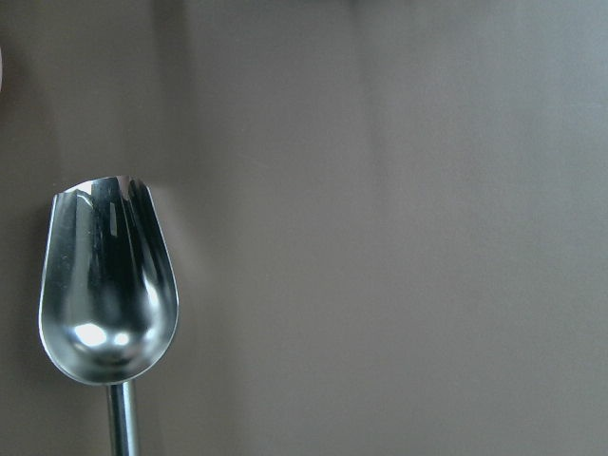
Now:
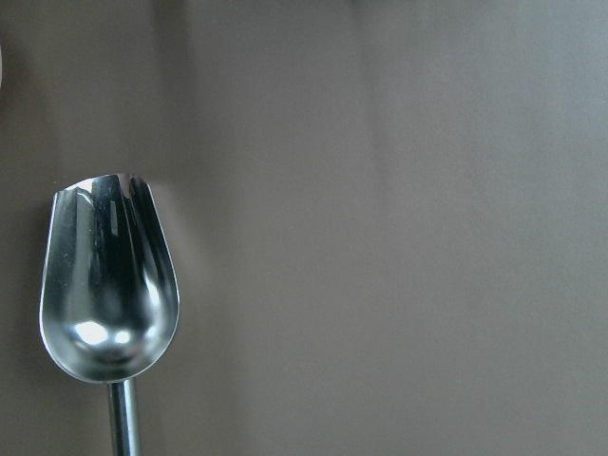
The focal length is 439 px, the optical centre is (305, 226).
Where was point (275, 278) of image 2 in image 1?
[274, 280]
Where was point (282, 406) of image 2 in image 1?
[281, 407]
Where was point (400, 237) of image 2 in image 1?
[398, 239]
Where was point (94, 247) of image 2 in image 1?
[93, 249]
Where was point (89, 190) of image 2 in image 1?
[89, 192]
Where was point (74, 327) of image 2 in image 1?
[73, 329]
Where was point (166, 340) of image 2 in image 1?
[165, 342]
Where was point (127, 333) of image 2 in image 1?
[126, 335]
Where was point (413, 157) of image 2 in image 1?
[411, 160]
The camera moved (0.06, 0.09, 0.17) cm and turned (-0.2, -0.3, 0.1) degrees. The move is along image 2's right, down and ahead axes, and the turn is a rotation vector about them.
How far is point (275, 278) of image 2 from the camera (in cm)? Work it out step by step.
In image 1: (274, 280)
Lens distortion: small
Corrected for the turn = (274, 280) rotated by (0.2, 0.3, -0.1) degrees = (276, 278)
Parallax in x = 276 - 275 = 1 px, too small to triangulate
Depth ~ 33.9 cm
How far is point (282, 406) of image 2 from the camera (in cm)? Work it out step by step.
In image 1: (281, 407)
Lens distortion: small
Corrected for the turn = (281, 407) rotated by (0.2, 0.3, -0.1) degrees = (284, 405)
Parallax in x = 284 - 282 = 2 px, too small to triangulate
Depth ~ 34.4 cm
